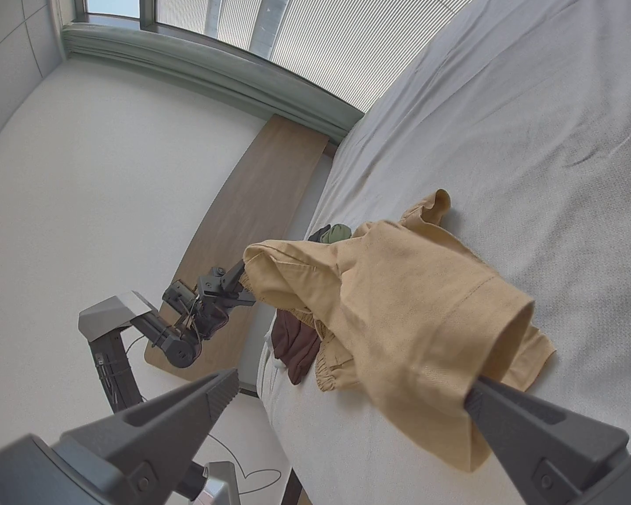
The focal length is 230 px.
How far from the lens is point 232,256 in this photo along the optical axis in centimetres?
102.8

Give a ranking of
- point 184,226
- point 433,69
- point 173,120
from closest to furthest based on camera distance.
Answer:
point 433,69 < point 184,226 < point 173,120

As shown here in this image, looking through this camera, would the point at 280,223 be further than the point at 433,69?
Yes

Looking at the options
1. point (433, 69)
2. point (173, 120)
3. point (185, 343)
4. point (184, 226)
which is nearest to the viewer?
point (185, 343)

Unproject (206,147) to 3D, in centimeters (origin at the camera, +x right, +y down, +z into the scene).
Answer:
(-63.3, -59.5, 119.3)

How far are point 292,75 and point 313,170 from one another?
0.598m

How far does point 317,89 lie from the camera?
1.136 m

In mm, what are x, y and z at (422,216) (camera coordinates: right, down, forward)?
(132, -46, 262)

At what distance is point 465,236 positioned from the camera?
22.3 cm

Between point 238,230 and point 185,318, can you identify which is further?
point 238,230

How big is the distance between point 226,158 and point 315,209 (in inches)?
23.91

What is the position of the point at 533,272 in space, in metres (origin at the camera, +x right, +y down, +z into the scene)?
(0.176, 0.015, 0.134)

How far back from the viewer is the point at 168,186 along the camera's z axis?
1.066 m

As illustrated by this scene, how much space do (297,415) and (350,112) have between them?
141.2 centimetres

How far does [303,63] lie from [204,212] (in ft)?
3.244

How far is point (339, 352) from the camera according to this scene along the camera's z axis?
0.916ft

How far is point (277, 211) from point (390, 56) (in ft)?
3.241

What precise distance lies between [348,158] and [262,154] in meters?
0.526

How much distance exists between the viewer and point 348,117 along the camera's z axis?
3.969 feet

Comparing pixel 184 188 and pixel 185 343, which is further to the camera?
pixel 184 188

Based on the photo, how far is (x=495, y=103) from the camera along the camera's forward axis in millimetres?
228

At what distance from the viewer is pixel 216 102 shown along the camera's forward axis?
1305 millimetres

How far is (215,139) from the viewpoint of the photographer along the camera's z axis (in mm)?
1230
